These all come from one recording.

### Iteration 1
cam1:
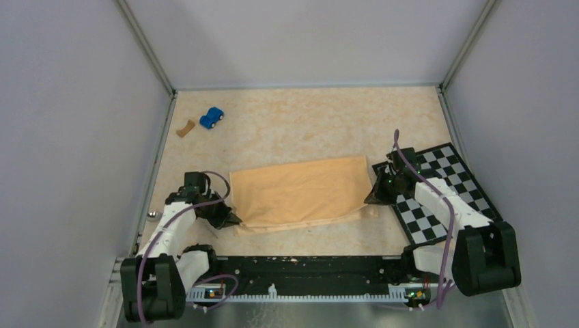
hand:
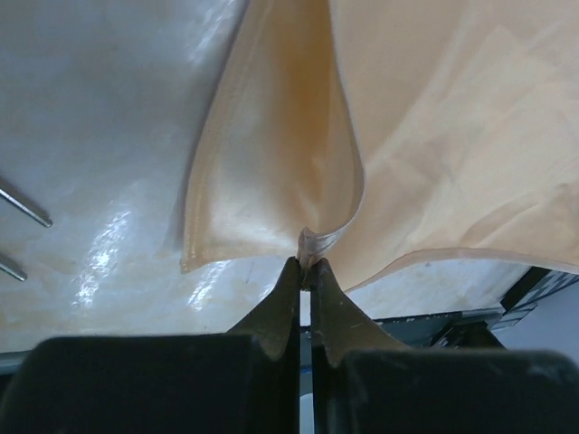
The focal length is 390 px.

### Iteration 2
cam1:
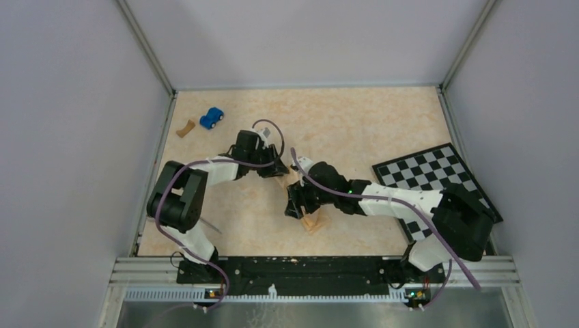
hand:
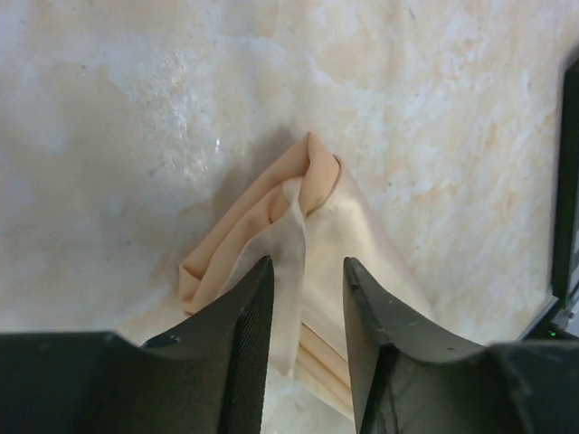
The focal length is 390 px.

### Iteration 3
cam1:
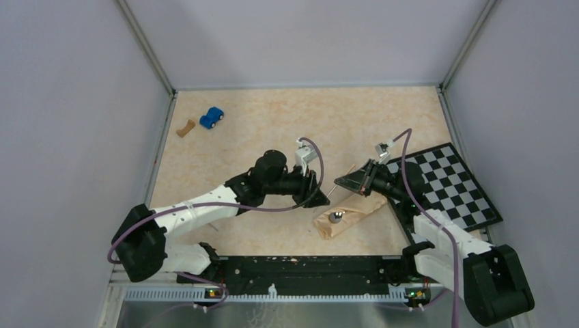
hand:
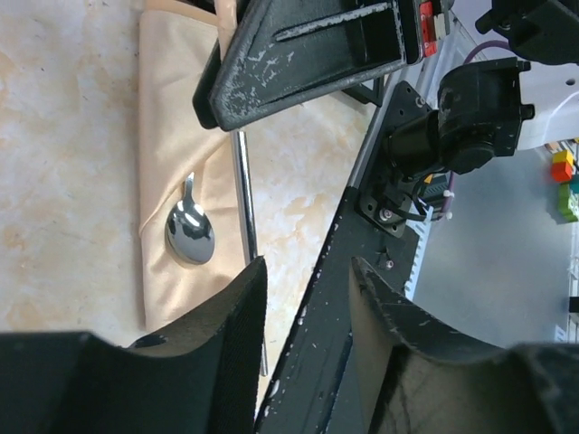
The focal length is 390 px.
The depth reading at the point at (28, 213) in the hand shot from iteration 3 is 0.25 m.
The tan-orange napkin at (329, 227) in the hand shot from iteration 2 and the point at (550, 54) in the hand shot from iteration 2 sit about 0.26 m from each other.
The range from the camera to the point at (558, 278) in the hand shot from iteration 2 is 0.46 m.
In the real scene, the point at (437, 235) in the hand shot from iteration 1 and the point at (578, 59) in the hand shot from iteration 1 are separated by 0.15 m, point to point.
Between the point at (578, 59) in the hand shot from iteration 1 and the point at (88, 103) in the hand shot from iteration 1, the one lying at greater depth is the point at (578, 59) in the hand shot from iteration 1.
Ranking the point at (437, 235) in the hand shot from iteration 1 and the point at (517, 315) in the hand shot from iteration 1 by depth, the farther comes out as the point at (517, 315) in the hand shot from iteration 1.
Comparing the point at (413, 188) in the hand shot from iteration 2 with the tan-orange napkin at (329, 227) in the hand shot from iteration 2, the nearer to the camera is the tan-orange napkin at (329, 227) in the hand shot from iteration 2.
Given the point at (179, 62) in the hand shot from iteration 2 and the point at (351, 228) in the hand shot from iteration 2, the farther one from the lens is the point at (351, 228) in the hand shot from iteration 2.
